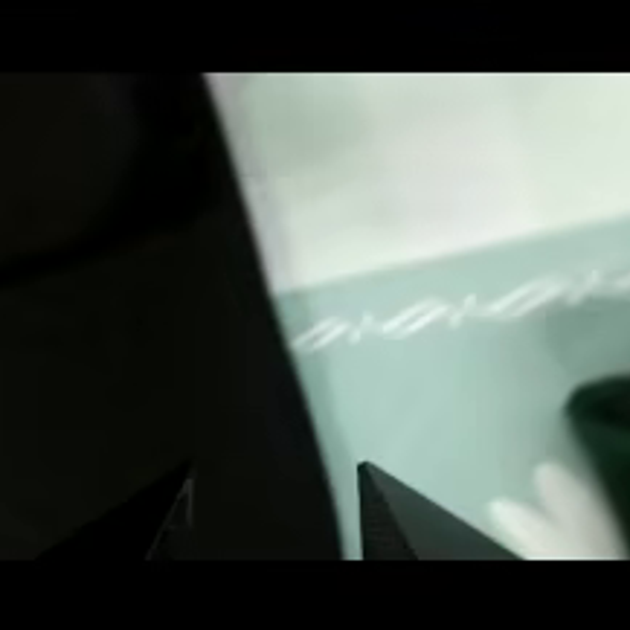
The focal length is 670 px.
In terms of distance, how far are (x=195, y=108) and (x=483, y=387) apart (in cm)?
13.8

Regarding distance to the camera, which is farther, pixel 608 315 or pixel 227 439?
pixel 227 439

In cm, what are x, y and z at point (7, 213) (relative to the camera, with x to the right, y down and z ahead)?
(-13.4, -4.4, 28.5)

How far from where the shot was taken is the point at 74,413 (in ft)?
1.02

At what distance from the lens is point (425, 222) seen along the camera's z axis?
216mm

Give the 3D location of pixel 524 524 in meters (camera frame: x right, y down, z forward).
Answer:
(0.073, 0.074, 0.236)

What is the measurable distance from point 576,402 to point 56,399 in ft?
0.75

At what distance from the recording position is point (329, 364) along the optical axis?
247mm

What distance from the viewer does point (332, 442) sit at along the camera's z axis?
0.26 metres

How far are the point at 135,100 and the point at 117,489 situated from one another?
0.18 metres

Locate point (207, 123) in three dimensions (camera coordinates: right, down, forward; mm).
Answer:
(-38, -67, 235)

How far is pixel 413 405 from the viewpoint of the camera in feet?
0.78

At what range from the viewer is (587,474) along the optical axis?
22.1 cm

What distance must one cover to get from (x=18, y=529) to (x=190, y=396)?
16.1 cm

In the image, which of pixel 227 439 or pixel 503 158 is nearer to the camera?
pixel 503 158

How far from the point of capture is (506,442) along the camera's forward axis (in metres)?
0.23

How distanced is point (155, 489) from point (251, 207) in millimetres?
113

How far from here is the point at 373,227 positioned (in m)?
0.22

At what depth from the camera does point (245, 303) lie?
254 millimetres

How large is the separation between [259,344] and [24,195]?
0.12 metres
